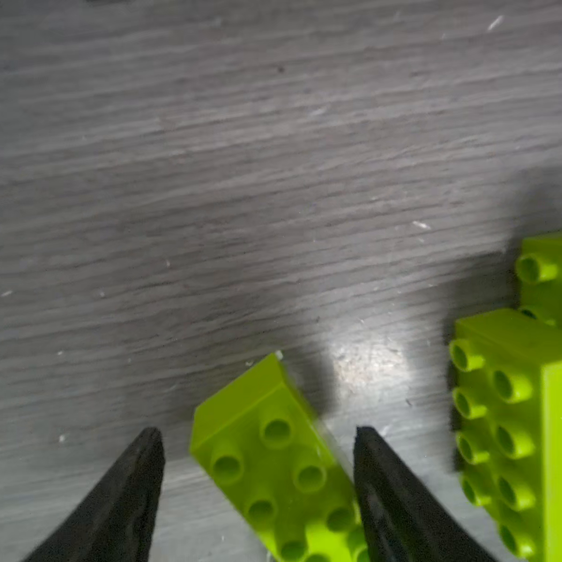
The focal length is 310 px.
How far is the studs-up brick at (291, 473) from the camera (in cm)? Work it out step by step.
Physical size: about 2.9 cm
Opposite edges: (234, 507), (332, 450)
Apparent size = sqrt((332 - 234)^2 + (507 - 450)^2) = 113 px
Distance = focal length * physical size / apparent size = 310 * 2.9 / 113 = 8.0 cm
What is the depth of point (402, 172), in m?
0.096
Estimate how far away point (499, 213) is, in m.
0.102
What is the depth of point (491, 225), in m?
0.102
